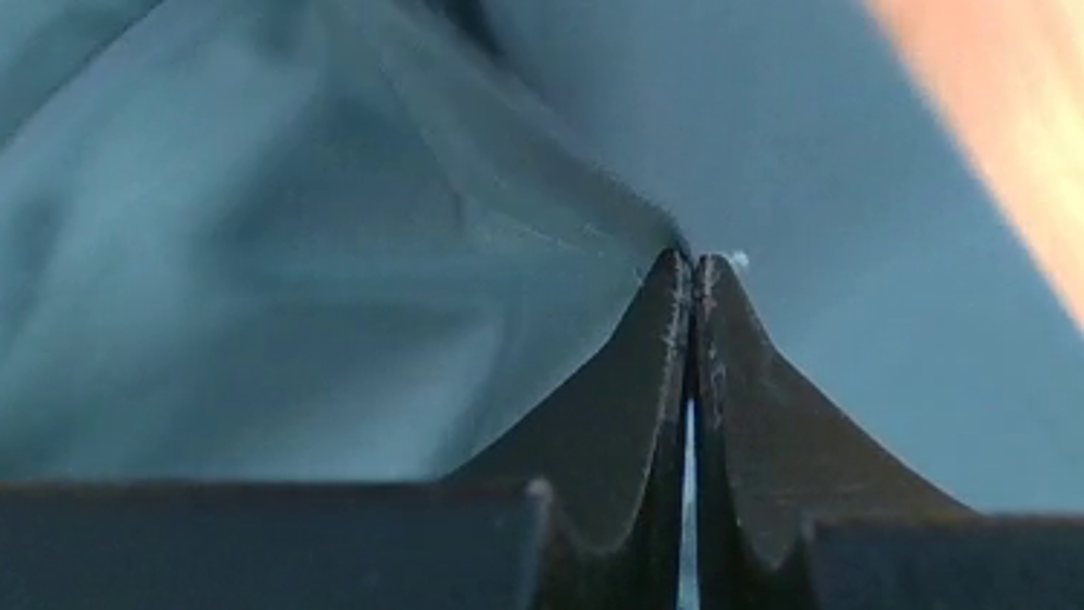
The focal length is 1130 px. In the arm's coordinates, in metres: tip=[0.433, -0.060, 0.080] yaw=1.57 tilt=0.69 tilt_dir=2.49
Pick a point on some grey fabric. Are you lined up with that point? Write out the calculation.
Grey fabric: at (143, 189)
Going straight down, the gripper lands at: (552, 167)
Gap right in the picture: about -0.064 m
Gap up in the picture: about 0.003 m
Picture right, in the arm's axes = (cos(yaw), sin(yaw)) = (cos(1.57), sin(1.57)) = (0.001, 1.000)
Picture up, in the arm's axes = (-sin(yaw), cos(yaw)) = (-1.000, 0.001)
Move = gap right * picture right + gap up * picture up = -0.064 * (0.001, 1.000) + 0.003 * (-1.000, 0.001) = (-0.003, -0.064) m
Target = tip + move = (0.433, -0.060) + (-0.003, -0.064) = (0.430, -0.124) m
Length of the move = sqrt((-0.003)^2 + (-0.064)^2) = 0.064 m
Lined up (within 0.02 m)? 0.064 >= 0.02, so no
